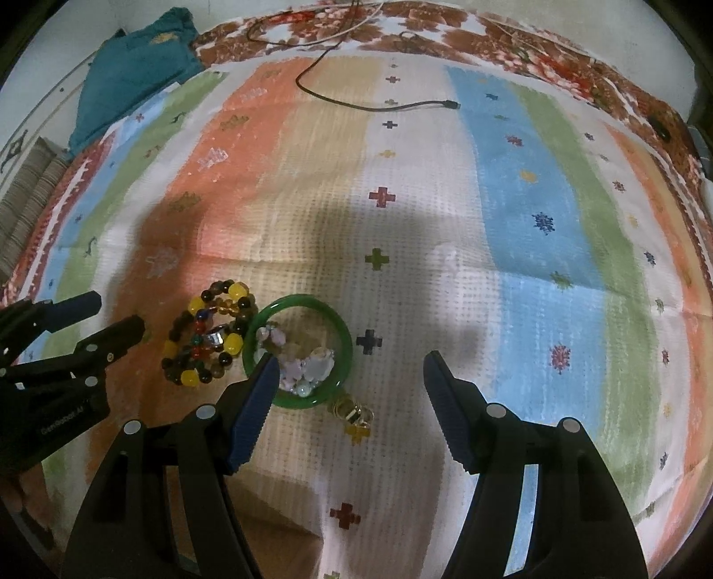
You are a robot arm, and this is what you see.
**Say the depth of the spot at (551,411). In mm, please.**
about 137 mm

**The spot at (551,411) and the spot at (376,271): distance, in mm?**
about 157 mm

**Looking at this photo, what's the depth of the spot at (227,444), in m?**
about 0.064 m

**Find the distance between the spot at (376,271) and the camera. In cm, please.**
about 18.1 cm

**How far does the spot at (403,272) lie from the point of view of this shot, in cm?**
about 17.8 cm

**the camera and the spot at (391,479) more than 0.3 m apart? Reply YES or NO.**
NO

